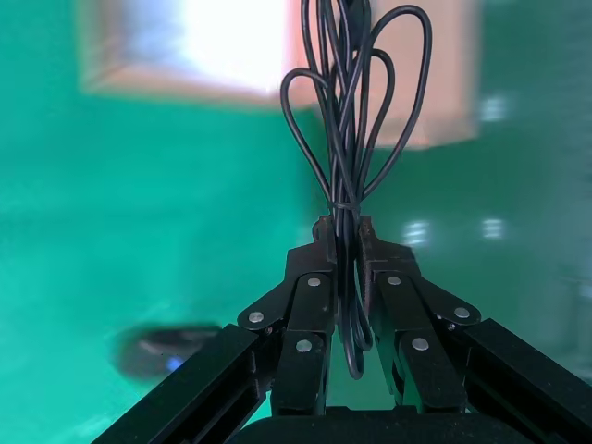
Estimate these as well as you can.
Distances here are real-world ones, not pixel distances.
| Euclidean distance point (49, 402) to point (169, 200) | 18.6 centimetres |
| point (42, 116) camera distance | 31.4 centimetres |
| Distance (point (42, 116), point (70, 186)) | 5.5 centimetres |
| point (169, 200) z-depth | 37.7 centimetres |
| lens-to-point (2, 108) distance | 29.9 centimetres |
| point (130, 129) or point (11, 82) in front | point (11, 82) |
| 3D distance between point (2, 108) and point (130, 129) | 8.8 centimetres |
| depth at point (49, 402) | 32.0 centimetres |
